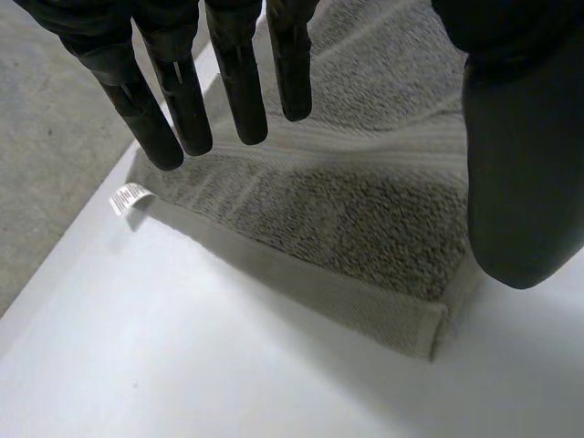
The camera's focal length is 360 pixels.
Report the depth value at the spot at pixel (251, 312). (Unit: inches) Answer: approximately 7.7 in
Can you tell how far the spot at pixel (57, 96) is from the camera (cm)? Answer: approximately 53.3 cm
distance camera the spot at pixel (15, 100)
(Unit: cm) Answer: approximately 50.5 cm
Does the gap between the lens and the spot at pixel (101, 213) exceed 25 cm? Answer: yes
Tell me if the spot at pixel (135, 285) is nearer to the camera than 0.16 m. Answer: no
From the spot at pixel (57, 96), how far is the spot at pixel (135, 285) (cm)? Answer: approximately 40.6 cm
